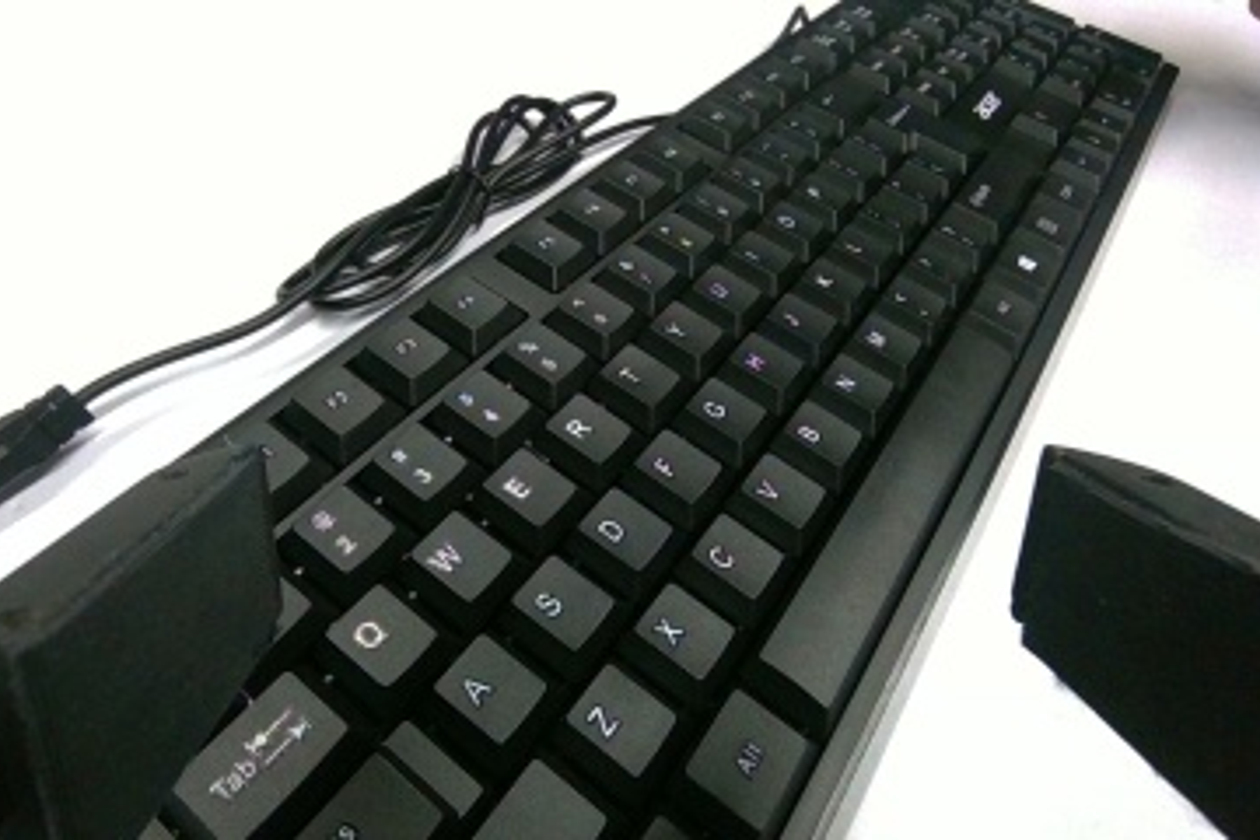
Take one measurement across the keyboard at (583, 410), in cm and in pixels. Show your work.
True size ≈ 13.0 cm
Edges: (379, 317), (943, 574)
Size in the image = √((943 − 379)² + (574 − 317)²) = 620 px
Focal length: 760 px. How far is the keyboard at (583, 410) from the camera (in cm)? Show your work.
Distance = focal length × true size / size in the image = 760 × 13.0 / 620 = 15.9 cm
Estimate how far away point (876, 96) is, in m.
0.262
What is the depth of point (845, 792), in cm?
12.6
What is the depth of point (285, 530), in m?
0.136
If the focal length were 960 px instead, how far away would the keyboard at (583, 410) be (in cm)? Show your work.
Distance = focal length × true size / size in the image = 960 × 13.0 / 620 = 20.1 cm
